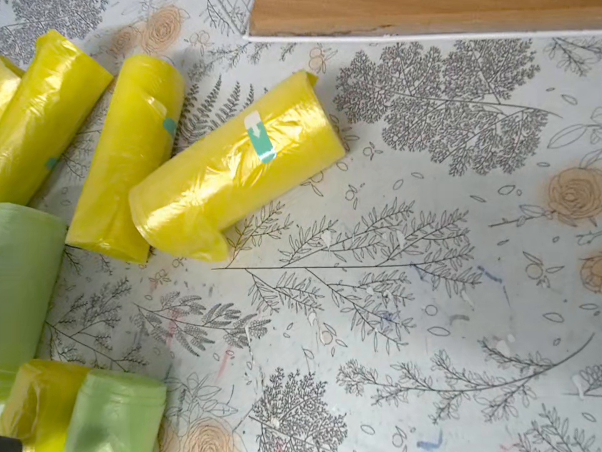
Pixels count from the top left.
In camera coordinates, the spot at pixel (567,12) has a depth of 9 in.
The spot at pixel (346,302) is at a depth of 10 in.
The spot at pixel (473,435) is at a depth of 8 in.
